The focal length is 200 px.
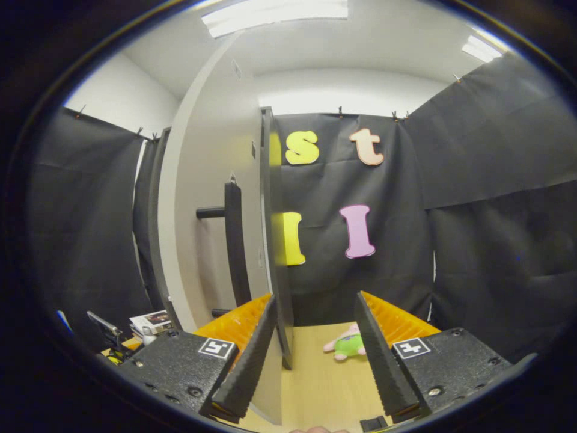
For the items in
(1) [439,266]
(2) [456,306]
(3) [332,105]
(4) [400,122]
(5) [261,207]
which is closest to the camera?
(5) [261,207]

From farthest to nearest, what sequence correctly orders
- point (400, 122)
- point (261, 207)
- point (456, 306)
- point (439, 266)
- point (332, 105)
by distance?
point (332, 105)
point (400, 122)
point (439, 266)
point (456, 306)
point (261, 207)

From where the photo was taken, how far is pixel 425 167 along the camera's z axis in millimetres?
818

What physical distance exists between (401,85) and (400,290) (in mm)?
1835

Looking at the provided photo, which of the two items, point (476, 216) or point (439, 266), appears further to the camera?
point (439, 266)

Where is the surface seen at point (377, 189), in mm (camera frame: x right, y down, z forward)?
(472, -167, 945)

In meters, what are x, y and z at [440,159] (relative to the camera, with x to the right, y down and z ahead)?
(0.736, -0.335, 0.690)

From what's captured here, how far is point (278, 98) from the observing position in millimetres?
1247

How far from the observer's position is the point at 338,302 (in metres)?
0.935

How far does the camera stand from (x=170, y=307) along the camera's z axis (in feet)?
1.587

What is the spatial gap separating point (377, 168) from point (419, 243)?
52.6cm

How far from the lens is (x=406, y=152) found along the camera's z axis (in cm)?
92.1

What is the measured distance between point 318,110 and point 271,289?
1.271 meters

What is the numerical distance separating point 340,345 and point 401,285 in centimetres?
54.4

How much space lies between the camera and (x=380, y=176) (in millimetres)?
947

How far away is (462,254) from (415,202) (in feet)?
1.372

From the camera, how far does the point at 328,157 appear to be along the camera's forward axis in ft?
3.464

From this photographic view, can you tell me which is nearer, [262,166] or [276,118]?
[262,166]

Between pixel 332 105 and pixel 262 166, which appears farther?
pixel 332 105

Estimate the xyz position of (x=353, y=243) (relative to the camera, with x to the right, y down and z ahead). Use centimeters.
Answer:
(32.8, 15.6, 93.4)

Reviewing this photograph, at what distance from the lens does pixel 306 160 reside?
1078 millimetres

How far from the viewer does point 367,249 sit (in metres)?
0.907

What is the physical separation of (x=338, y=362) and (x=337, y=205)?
0.852m
